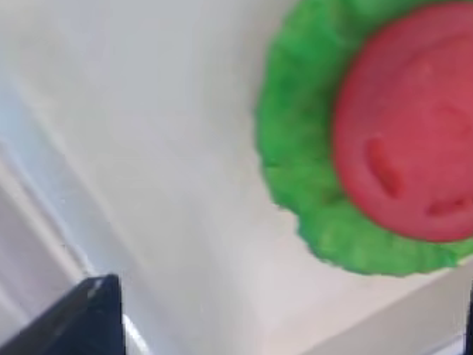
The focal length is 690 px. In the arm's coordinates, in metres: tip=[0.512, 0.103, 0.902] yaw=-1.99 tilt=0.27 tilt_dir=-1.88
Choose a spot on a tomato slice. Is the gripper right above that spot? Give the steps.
Tomato slice: at (449, 122)
Where the gripper would land: (195, 112)
Offset right in the picture ≈ 0.072 m
Offset up in the picture ≈ 0.003 m
Picture right, in the arm's axes = (cos(yaw), sin(yaw)) = (cos(-1.99), sin(-1.99)) = (-0.407, -0.913)
Picture up, in the arm's axes = (-sin(yaw), cos(yaw)) = (0.913, -0.407)
Move = offset right · picture right + offset up · picture up = 0.072 · (-0.407, -0.913) + 0.003 · (0.913, -0.407) = (-0.027, -0.067) m
Goal = tip + move = (0.512, 0.103) + (-0.027, -0.067) = (0.485, 0.036) m
Distance to move = √((-0.027)² + (-0.067)²) = 0.072 m
Lined up (within 0.02 m)? 0.072 ≥ 0.02, so no
